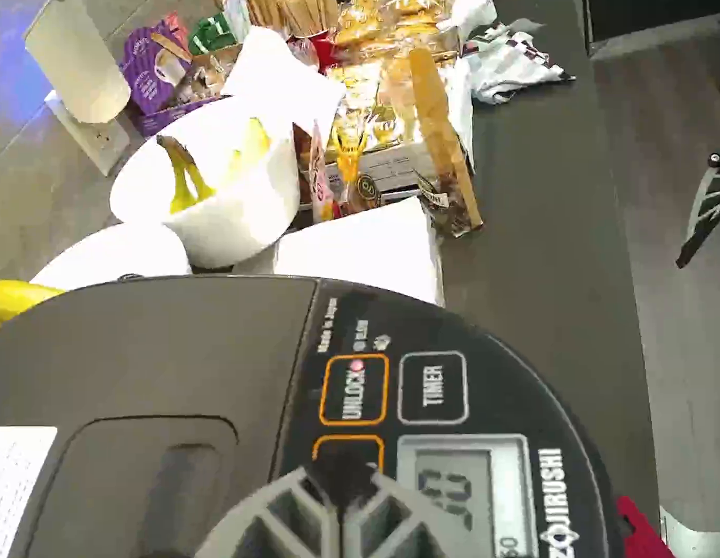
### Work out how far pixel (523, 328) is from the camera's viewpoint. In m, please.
0.519 metres

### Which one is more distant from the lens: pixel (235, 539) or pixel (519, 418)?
pixel (519, 418)

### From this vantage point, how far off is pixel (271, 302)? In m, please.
0.170 metres

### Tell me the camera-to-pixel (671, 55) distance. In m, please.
2.180 metres

